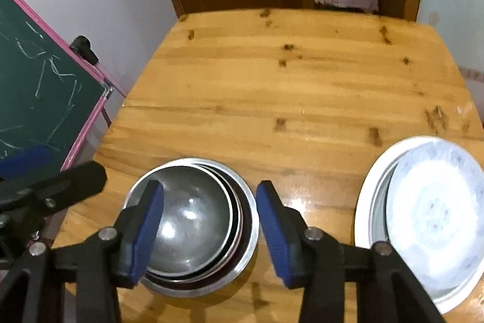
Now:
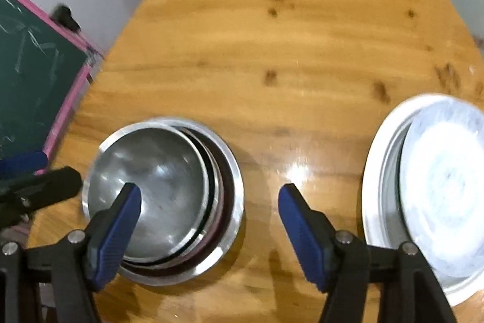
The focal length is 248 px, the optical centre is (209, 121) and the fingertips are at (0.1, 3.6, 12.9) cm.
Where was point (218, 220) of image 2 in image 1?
[236, 246]
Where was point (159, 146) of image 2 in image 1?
[186, 181]
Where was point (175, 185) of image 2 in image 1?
[199, 214]
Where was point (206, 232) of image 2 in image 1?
[225, 255]
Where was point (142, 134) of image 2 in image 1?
[170, 171]
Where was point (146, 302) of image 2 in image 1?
[166, 315]
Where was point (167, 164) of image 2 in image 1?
[193, 197]
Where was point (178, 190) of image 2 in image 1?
[202, 218]
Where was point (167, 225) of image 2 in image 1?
[191, 247]
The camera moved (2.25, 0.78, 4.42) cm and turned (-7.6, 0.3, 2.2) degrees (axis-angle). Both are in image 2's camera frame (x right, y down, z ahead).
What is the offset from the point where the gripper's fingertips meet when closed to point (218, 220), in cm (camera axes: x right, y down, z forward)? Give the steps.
Same point in image 1: (236, 246)
Lens distortion: too large to triangulate
Depth by eye ~ 17.0 cm
Right of the camera ~ 0.6 cm
Down from the camera ~ 7.2 cm
From the fingertips = (right, down, depth) - fingertips = (0.6, 7.2, 17.0) - (0.1, 3.6, 12.9) = (0.5, 3.6, 4.1) cm
Would closing now pinch that exact spot? no
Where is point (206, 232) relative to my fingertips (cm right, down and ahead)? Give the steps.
Same point in image 1: (225, 255)
Lens distortion: too large to triangulate
Depth by eye ~ 16.3 cm
Right of the camera ~ -0.2 cm
Down from the camera ~ 7.9 cm
From the fingertips = (right, down, depth) - fingertips = (-0.2, 7.9, 16.3) - (0.1, 3.6, 12.9) = (-0.3, 4.3, 3.4) cm
Would closing now pinch that exact spot? no
